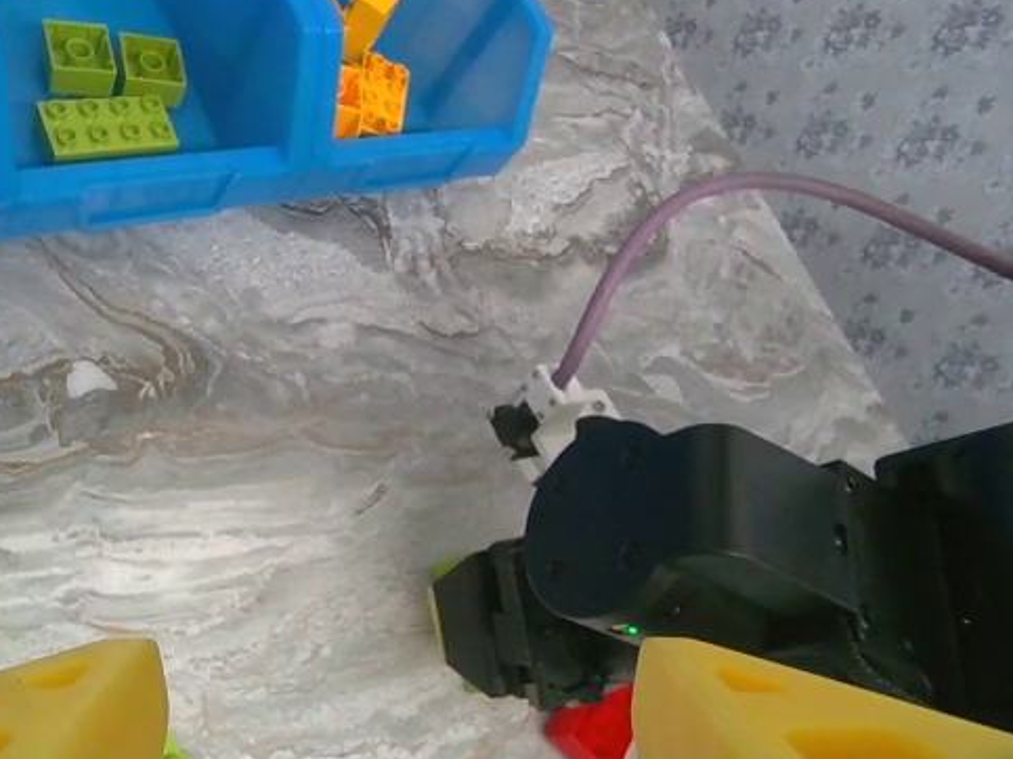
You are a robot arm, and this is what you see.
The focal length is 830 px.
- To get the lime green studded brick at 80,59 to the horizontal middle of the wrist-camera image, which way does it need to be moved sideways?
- Right.
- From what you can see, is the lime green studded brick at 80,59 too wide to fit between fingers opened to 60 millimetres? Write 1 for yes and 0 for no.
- 0
